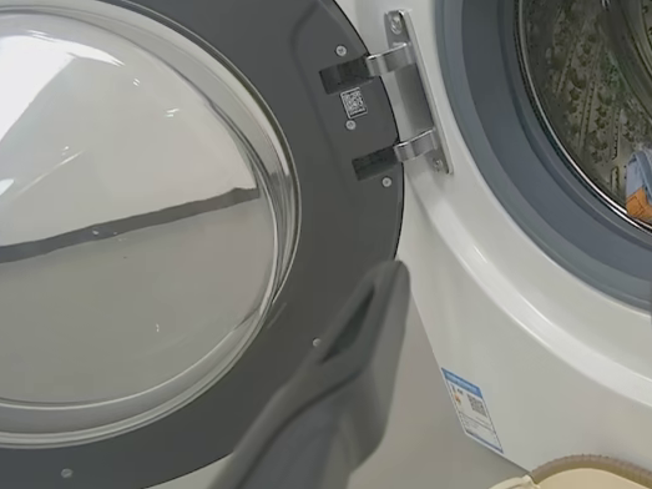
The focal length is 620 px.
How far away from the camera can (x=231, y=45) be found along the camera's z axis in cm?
42.9

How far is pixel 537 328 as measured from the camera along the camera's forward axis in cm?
50.2

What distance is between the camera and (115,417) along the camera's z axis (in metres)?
0.524

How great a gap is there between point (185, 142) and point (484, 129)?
20.9 cm

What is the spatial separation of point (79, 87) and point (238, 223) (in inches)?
5.20

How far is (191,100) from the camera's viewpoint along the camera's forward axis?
1.408 ft

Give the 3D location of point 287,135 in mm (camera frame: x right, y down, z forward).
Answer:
(-27, -78, 460)

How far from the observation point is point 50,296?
18.08 inches

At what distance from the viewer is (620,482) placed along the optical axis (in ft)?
1.557

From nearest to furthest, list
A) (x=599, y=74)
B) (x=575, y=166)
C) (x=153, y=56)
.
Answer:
(x=153, y=56) → (x=575, y=166) → (x=599, y=74)

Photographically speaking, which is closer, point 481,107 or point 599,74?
point 481,107

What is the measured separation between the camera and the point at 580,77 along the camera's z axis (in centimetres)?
58.0

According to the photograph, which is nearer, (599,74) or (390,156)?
(390,156)

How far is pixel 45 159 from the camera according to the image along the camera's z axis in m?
0.424

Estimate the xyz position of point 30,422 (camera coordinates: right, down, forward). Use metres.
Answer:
(-0.197, 0.122, 0.505)

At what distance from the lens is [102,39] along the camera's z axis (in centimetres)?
40.7

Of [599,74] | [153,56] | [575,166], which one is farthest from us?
[599,74]

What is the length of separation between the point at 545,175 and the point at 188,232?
10.57 inches

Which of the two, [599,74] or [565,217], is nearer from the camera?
[565,217]

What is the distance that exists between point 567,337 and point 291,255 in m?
0.235

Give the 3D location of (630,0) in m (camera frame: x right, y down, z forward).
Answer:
(0.313, -0.258, 0.567)

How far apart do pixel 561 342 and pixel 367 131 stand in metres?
0.237

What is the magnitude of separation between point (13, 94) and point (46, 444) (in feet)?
0.832
